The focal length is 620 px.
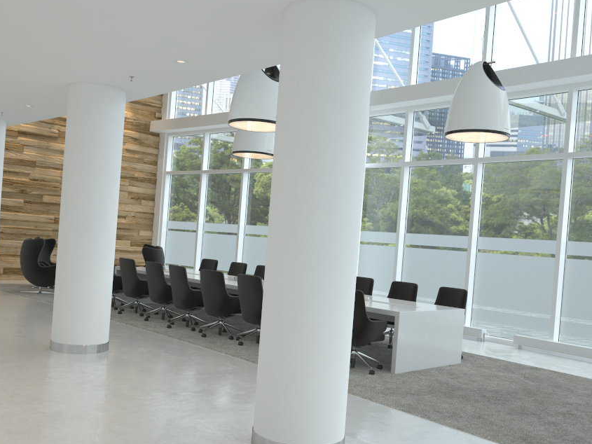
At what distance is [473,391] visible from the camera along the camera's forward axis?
21.8ft

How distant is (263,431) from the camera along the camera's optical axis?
422cm

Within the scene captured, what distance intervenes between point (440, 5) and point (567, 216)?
22.7ft

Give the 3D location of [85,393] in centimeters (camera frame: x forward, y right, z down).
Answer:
(531, -184, 150)

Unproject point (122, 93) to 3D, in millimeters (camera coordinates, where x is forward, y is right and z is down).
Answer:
(7290, -2041, -1508)

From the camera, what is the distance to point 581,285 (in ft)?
32.4

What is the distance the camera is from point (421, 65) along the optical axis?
1249 centimetres

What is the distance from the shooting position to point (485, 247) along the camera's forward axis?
36.6 feet

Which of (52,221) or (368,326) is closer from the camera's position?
(368,326)

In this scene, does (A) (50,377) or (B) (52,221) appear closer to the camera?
(A) (50,377)

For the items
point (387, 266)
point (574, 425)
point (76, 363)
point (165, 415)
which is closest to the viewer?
point (165, 415)

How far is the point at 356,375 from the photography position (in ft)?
22.8

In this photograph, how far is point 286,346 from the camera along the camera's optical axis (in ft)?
13.6

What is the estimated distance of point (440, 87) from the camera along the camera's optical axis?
11.5 metres

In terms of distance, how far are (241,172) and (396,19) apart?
37.7 feet

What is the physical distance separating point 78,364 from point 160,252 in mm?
6728

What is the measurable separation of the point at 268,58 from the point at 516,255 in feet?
22.2

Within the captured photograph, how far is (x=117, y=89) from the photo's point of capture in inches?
284

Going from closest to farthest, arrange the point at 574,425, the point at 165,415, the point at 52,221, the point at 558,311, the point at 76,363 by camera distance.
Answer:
the point at 165,415 < the point at 574,425 < the point at 76,363 < the point at 558,311 < the point at 52,221

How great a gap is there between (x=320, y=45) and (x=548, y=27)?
7.90 metres

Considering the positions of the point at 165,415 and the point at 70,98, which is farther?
the point at 70,98

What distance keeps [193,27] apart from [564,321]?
25.7 ft

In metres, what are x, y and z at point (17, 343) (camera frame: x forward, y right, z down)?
(7.28, -3.34, 1.46)
